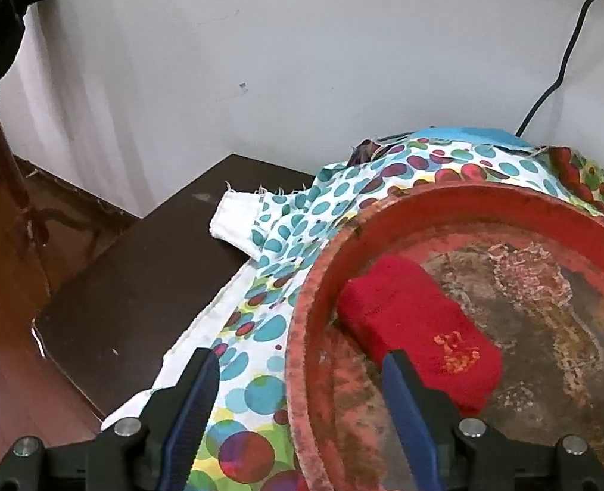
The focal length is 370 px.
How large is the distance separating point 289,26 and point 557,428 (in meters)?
0.575

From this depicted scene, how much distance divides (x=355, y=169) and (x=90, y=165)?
1.099 meters

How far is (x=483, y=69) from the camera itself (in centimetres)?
38.1

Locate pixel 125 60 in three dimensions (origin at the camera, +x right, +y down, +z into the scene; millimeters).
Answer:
(-417, -443, 717)

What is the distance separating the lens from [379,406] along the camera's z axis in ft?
0.613

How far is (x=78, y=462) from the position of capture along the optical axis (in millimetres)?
61

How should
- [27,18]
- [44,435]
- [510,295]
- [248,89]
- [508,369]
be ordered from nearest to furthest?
[508,369], [510,295], [248,89], [44,435], [27,18]

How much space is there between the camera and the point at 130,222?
46.60 inches

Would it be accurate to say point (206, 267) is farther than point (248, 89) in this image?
No

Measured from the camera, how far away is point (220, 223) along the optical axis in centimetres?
52.9

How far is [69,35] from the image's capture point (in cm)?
76.4

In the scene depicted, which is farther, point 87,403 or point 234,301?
point 234,301

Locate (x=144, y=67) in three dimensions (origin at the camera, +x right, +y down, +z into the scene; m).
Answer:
(-0.352, -0.402, 0.699)

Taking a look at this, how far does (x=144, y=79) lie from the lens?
0.722 m

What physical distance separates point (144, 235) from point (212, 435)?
41.5cm

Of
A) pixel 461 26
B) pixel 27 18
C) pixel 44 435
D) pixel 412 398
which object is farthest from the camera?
pixel 27 18

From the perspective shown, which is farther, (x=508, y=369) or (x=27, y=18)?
(x=27, y=18)

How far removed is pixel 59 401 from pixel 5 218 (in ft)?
3.972

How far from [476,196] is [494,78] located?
21.4 cm

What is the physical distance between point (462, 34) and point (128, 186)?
3.334 feet

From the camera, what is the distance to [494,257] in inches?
10.69

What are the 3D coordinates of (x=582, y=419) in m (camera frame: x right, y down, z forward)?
(0.181, 0.110, 0.163)

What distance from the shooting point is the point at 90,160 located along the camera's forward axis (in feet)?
3.669
